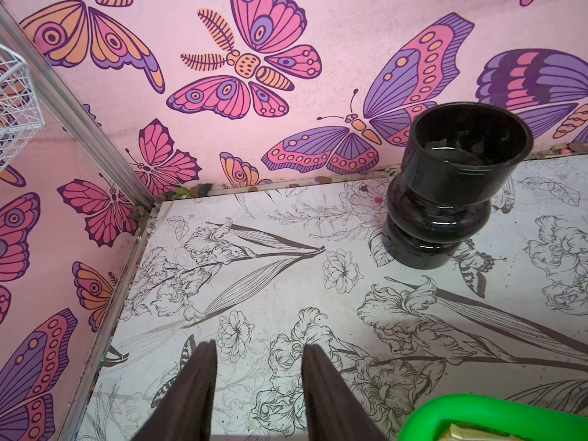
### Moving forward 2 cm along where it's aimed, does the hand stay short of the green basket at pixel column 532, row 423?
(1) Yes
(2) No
1

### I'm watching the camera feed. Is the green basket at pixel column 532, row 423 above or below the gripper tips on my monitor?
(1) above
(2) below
2

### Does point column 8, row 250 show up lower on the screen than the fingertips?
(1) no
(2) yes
1

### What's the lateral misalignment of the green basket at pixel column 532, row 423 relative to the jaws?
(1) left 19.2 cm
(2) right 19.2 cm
2

